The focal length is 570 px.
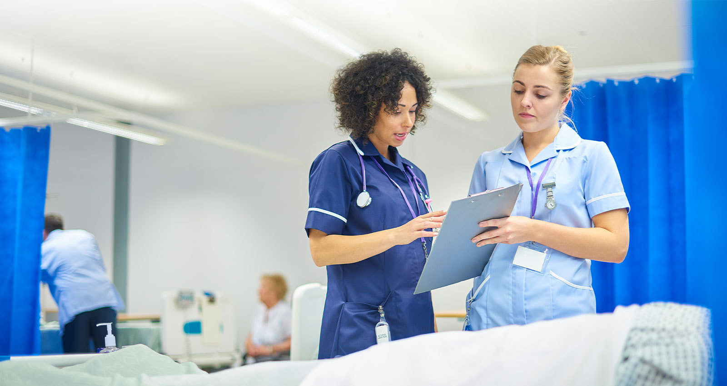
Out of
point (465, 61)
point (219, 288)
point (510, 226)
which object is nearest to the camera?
point (510, 226)

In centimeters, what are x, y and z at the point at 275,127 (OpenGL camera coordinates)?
(-113, 84, -734)

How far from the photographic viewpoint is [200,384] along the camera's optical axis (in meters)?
1.18

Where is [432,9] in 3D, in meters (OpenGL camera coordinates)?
(0.55, 1.46, -4.55)

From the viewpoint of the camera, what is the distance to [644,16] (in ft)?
14.9

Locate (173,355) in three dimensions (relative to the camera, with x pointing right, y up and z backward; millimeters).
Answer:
(-1757, -1505, -5285)

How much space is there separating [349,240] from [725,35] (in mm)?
910

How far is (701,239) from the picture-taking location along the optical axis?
1.05 metres

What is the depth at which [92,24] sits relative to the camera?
15.8 feet

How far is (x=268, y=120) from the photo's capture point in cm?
739

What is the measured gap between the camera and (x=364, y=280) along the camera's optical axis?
1.56 metres

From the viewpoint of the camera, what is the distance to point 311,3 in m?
4.50

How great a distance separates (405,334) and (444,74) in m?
5.15

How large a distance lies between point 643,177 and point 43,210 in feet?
15.3

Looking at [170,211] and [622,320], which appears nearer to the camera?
[622,320]

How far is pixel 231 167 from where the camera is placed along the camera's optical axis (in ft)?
24.6

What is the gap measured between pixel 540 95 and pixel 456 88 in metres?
5.17

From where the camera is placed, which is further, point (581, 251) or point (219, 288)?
point (219, 288)

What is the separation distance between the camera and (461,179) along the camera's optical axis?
6383 millimetres

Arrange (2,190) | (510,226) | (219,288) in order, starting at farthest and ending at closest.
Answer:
1. (219,288)
2. (2,190)
3. (510,226)

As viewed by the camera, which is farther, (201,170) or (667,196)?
(201,170)

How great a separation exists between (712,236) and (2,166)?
460 cm

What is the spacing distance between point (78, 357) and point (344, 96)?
1225mm
